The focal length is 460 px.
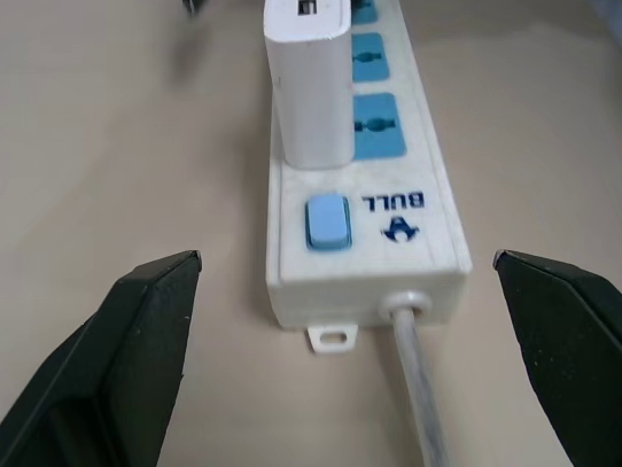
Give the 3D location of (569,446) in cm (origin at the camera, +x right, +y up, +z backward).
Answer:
(4.3, -3.6, -7.5)

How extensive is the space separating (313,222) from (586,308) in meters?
0.089

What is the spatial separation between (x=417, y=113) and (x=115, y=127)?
0.537 ft

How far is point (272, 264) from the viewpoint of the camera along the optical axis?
14.7cm

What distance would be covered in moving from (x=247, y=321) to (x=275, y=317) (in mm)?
11

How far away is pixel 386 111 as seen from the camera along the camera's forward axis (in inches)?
7.22

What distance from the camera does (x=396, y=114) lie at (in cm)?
18.2

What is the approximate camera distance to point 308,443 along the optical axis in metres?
0.143

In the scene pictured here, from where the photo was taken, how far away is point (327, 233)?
146 mm

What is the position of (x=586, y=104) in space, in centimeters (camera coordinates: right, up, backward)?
(13.9, 6.5, -22.7)

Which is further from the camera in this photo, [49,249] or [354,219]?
[49,249]

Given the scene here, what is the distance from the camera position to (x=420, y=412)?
135mm

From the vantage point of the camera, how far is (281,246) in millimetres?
149

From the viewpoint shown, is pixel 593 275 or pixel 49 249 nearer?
pixel 593 275

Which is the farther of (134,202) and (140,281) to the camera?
(134,202)

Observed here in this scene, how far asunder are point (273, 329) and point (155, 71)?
0.188 m

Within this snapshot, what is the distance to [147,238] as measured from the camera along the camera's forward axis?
0.202 metres
